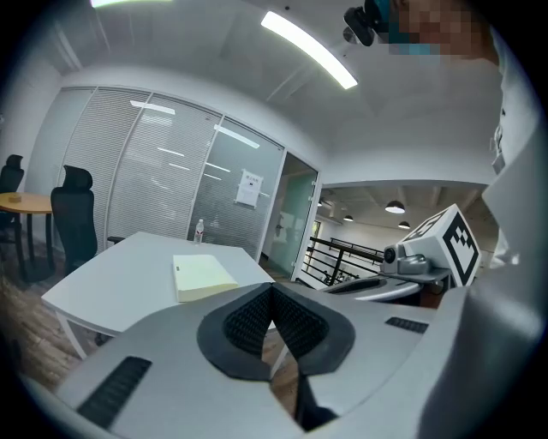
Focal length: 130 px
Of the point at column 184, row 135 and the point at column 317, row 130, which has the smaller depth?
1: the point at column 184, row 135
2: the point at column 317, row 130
1
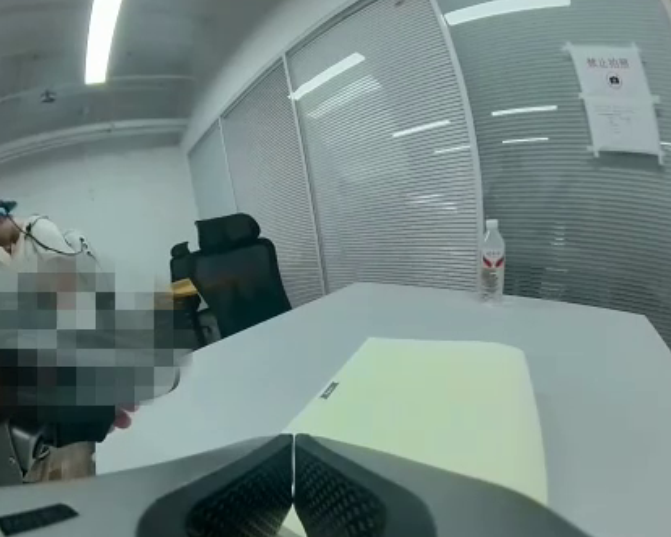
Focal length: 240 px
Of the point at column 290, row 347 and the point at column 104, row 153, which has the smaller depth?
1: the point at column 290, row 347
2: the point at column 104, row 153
1
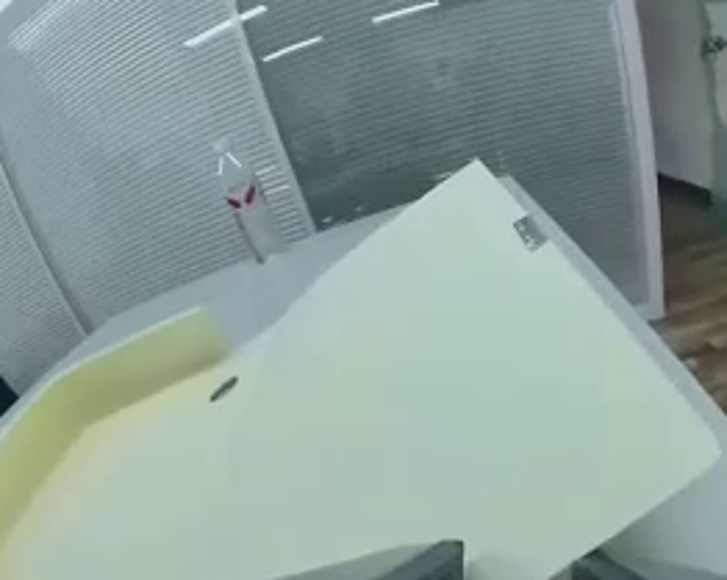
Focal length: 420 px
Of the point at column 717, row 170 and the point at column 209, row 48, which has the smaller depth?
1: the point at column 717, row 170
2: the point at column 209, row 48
2
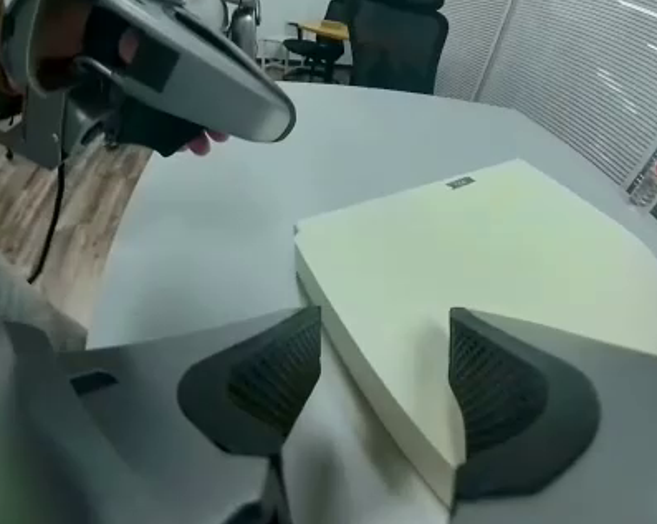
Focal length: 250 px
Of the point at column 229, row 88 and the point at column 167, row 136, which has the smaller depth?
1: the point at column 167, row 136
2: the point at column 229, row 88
2
